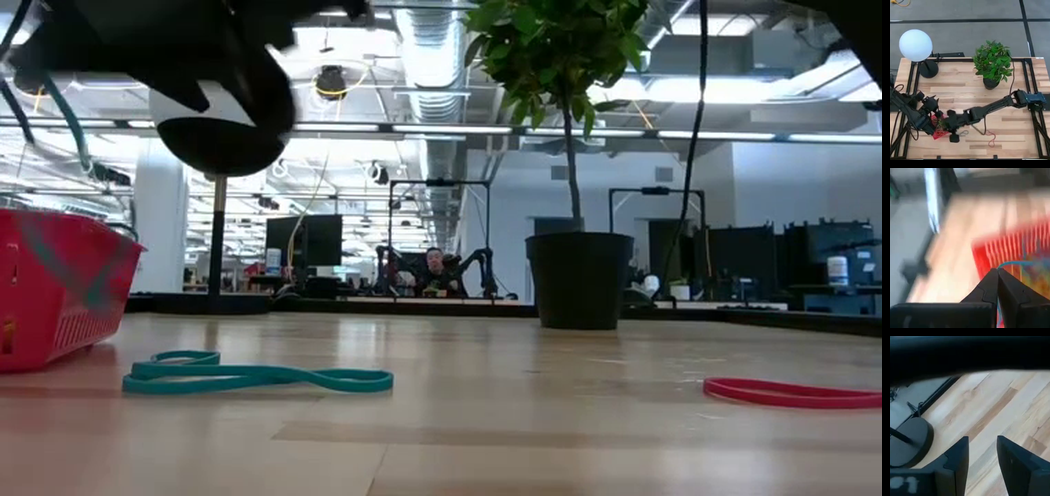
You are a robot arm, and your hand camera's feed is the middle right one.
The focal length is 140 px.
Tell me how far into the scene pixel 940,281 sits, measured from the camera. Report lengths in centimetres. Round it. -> Around 25 centimetres.
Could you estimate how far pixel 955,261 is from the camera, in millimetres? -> It's about 267 millimetres away.
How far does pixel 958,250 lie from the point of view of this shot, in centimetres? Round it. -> Roughly 28 centimetres from the viewpoint.
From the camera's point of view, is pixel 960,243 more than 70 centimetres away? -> No.
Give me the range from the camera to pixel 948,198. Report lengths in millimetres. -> Looks like 359 millimetres.
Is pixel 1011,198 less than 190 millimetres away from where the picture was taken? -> No.
